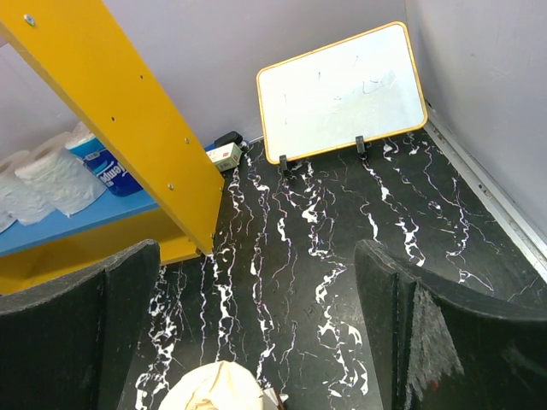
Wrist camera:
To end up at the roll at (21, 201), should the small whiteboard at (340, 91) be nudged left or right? Left
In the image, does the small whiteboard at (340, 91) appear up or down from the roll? Up
